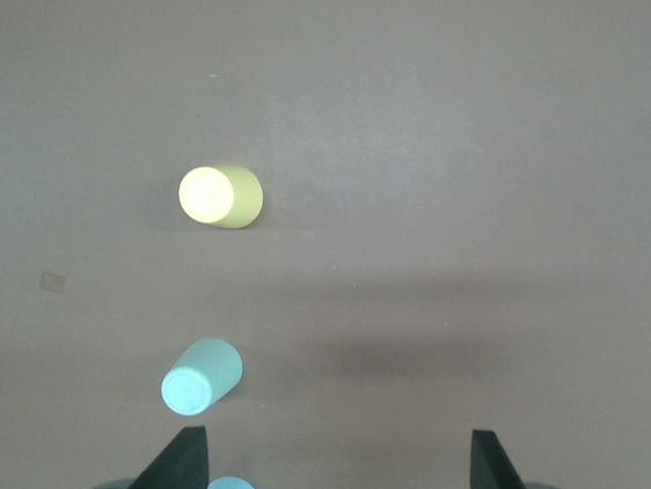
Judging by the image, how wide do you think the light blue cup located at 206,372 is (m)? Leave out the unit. 0.065
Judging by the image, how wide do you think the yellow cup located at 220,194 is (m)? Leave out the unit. 0.063
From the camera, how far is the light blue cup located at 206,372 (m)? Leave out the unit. 0.493
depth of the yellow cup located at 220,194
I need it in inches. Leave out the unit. 17.8
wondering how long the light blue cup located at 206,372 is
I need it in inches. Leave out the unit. 3.9
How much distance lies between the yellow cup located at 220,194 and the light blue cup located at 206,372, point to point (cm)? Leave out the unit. 19.6
